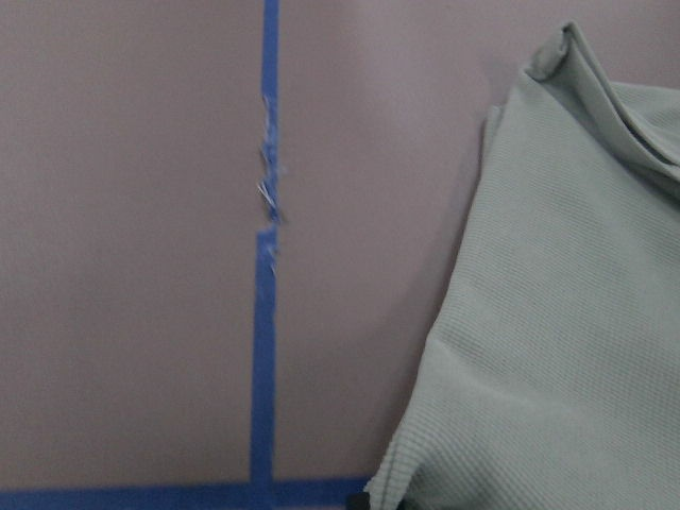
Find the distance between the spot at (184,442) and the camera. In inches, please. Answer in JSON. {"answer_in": 7.9}
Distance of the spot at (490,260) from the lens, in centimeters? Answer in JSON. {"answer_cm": 24.2}
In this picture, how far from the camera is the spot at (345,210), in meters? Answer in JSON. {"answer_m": 0.255}
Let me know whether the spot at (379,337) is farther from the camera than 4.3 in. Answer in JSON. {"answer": true}
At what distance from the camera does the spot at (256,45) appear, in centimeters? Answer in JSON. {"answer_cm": 31.5}
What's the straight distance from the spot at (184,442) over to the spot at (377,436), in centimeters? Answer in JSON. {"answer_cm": 7.8}
